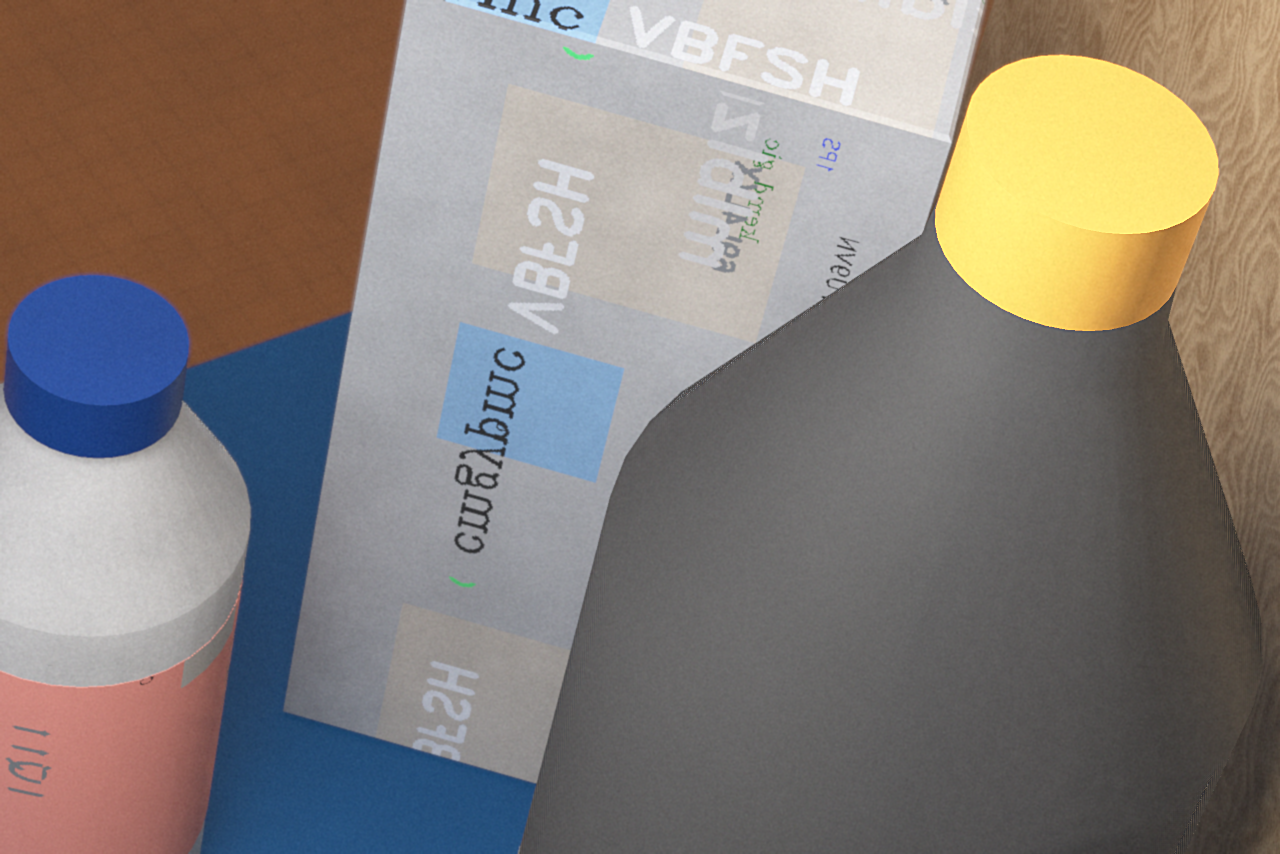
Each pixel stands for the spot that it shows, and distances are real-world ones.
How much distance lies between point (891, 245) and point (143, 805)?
171mm

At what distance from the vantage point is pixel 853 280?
0.476 metres

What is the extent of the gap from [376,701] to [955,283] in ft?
1.066

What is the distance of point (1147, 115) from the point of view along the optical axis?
1.458ft

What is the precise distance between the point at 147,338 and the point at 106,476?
0.024 meters

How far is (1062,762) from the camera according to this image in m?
0.465

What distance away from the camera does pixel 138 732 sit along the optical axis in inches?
26.16

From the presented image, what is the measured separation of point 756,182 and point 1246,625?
170 mm

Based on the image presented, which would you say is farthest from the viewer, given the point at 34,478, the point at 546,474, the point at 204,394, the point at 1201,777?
the point at 204,394

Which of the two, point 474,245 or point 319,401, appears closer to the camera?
point 474,245

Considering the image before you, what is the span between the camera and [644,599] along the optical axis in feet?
1.571

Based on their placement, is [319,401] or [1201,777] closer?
[1201,777]

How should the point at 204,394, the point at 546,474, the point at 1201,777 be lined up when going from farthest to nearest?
the point at 204,394
the point at 546,474
the point at 1201,777

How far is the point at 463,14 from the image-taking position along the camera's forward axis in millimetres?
622

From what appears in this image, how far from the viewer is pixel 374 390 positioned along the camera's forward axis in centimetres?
68.8

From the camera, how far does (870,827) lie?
465 millimetres

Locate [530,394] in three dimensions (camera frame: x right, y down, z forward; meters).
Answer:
(-0.020, -0.006, 0.680)

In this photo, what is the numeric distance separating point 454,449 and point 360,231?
1.389 meters

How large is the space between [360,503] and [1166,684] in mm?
267

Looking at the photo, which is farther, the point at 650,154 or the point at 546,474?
the point at 546,474

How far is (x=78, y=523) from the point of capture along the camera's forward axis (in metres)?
0.634

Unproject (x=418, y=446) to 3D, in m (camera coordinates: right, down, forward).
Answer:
(-0.041, 0.004, 0.695)

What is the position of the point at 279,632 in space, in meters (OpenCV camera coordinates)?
(-0.073, 0.042, 0.772)
